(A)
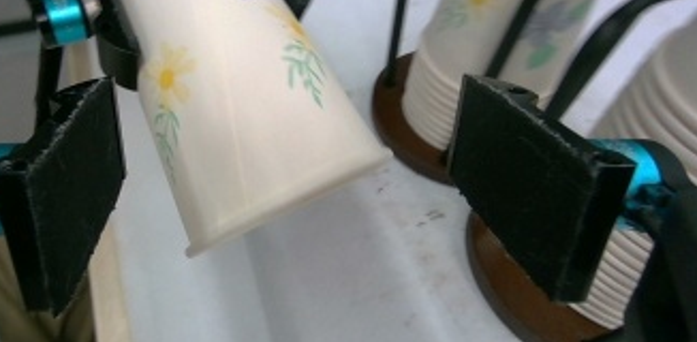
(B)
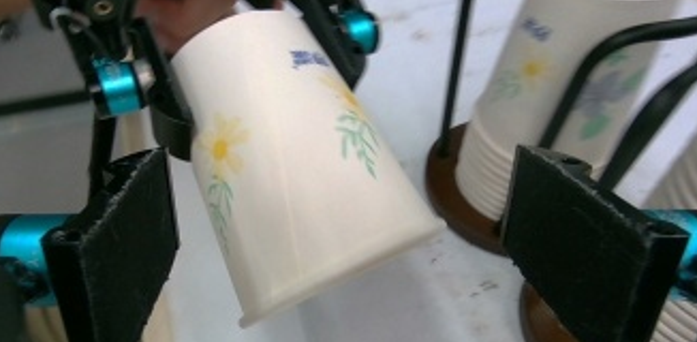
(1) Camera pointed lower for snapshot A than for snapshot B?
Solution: yes
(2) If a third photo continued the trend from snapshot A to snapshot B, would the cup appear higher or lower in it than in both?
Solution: lower
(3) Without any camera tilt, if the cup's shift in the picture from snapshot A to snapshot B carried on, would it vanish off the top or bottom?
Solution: bottom
